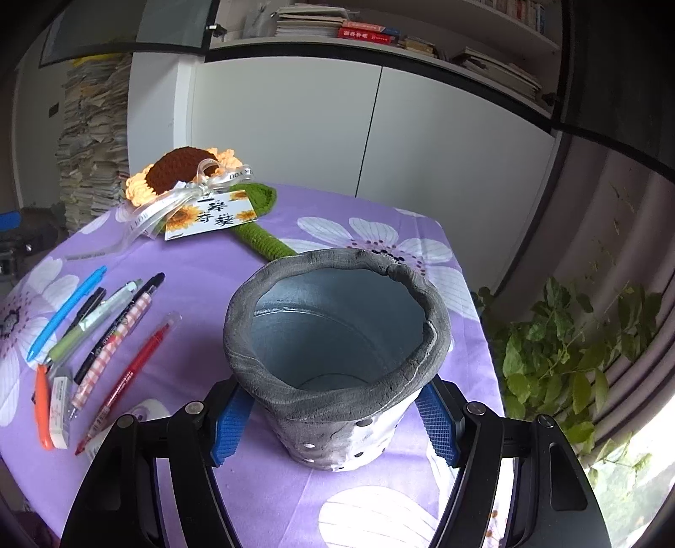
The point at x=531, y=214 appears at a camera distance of 23.5 inches.
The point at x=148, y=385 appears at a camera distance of 5.3 inches.
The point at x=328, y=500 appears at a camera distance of 4.1 inches.
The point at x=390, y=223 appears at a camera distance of 15.9 inches.
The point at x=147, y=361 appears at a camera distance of 5.8 inches.
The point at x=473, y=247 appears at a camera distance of 27.7 inches.
